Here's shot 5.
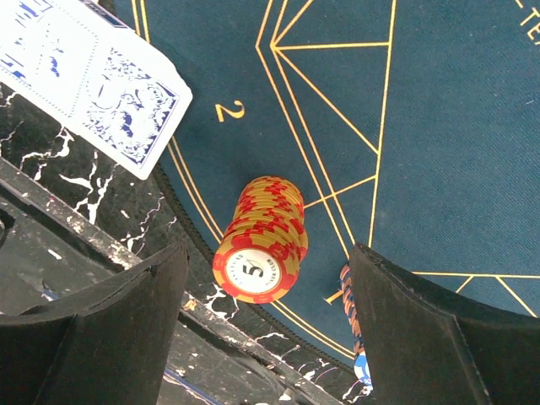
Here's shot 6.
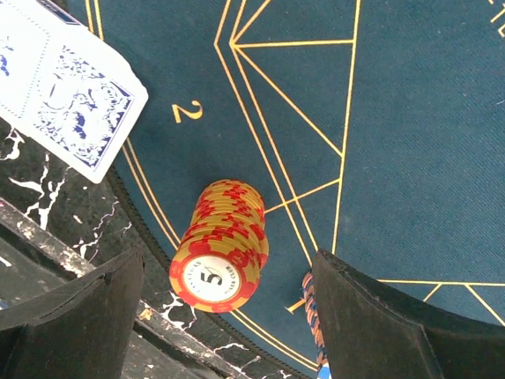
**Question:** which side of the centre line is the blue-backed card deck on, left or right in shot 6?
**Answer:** Left.

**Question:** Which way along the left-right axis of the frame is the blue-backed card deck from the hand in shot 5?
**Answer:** Left.

